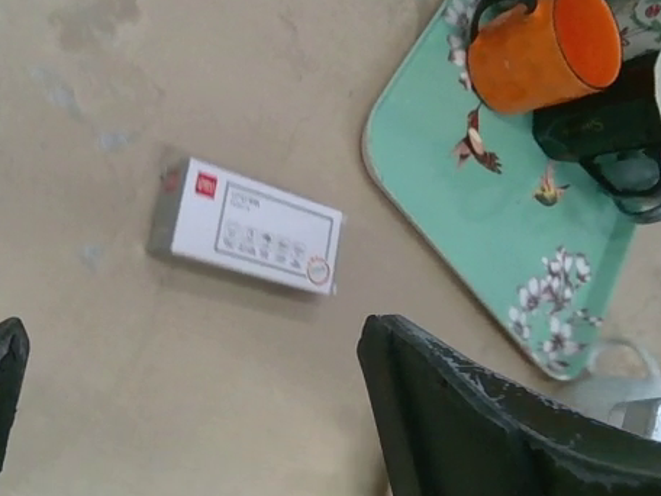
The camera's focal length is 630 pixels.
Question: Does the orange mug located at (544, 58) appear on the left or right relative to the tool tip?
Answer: right

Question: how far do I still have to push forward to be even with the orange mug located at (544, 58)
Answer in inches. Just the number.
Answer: 12.6

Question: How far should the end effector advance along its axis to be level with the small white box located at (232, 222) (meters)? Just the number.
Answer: 0.161

